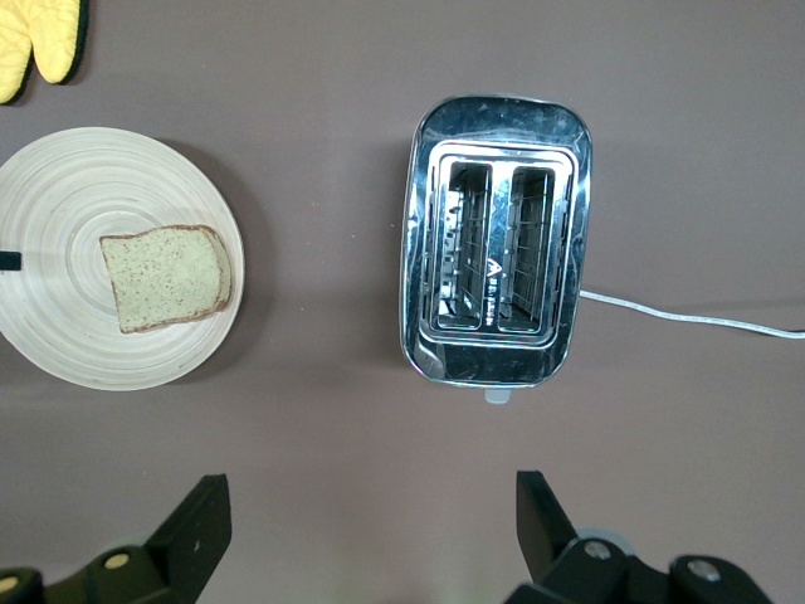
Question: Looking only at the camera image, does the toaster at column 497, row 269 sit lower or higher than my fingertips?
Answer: higher

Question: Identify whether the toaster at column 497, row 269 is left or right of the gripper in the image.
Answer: right

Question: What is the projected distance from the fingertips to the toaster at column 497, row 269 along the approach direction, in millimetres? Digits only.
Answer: 260

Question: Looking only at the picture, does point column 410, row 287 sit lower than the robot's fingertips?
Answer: no

